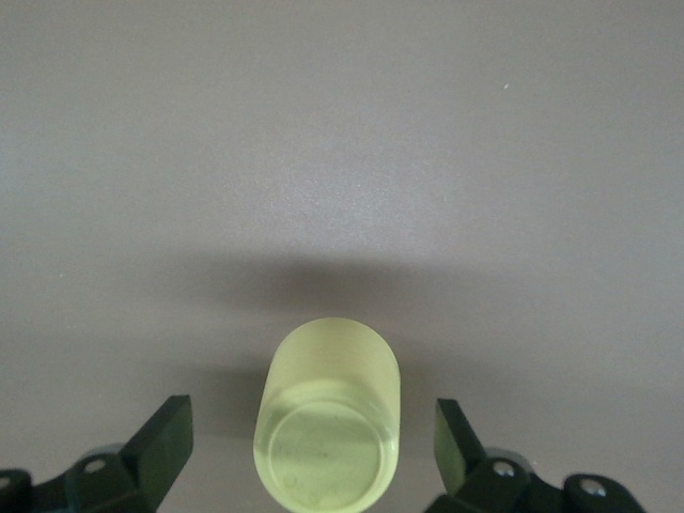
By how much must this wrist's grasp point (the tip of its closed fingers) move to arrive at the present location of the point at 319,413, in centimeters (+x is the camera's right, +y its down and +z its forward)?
(0.1, -0.1, -0.7)

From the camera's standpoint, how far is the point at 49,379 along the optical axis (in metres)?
0.241

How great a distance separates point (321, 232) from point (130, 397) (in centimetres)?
14.8

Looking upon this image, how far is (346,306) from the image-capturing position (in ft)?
0.779

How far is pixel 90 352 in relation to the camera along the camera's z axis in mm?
240

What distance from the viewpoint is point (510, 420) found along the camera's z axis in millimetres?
239

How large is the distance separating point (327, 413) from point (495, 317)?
0.411 feet

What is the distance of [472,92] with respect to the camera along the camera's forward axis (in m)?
0.231

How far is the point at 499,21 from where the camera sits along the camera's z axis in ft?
0.753

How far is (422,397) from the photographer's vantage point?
0.784 feet

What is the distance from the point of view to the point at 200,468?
24.2 cm

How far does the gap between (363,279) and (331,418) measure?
9.5 cm

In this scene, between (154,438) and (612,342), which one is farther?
(612,342)

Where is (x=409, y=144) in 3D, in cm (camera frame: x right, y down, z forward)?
(3.7, -6.4, 23.3)

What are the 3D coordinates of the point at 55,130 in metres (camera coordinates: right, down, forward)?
(-0.166, -0.073, 0.235)

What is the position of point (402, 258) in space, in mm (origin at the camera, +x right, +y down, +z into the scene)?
(33, 0, 236)

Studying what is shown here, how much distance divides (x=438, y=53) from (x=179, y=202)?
169 mm

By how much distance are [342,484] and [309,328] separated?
0.082 m

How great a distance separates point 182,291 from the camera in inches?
9.37

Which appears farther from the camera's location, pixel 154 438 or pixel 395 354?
pixel 395 354

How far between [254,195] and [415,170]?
9.2cm

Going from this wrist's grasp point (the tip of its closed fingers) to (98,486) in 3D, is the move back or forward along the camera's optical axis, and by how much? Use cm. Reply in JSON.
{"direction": "back", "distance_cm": 6.5}

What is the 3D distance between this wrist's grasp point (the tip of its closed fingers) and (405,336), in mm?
88

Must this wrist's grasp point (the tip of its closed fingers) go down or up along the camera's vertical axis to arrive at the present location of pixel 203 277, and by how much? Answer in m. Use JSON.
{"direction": "up", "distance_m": 0.049}
